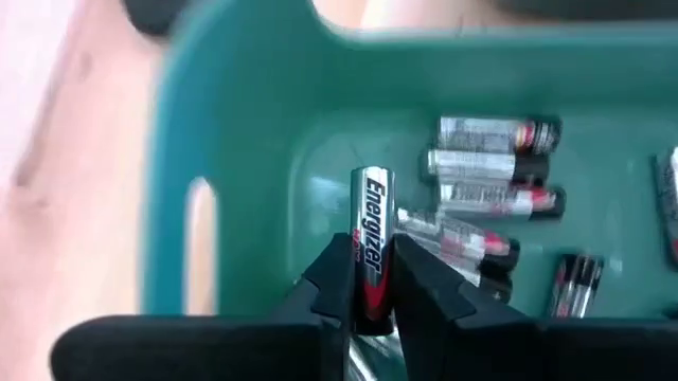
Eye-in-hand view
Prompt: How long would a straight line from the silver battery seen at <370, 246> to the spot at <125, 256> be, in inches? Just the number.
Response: 4.9

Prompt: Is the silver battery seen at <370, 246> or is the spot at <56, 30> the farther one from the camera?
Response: spot at <56, 30>

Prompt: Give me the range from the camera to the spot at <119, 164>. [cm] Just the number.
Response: 15.9

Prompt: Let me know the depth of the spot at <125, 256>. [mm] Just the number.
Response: 155

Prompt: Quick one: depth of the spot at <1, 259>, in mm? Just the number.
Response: 157

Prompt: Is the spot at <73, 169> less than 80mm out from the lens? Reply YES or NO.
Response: NO

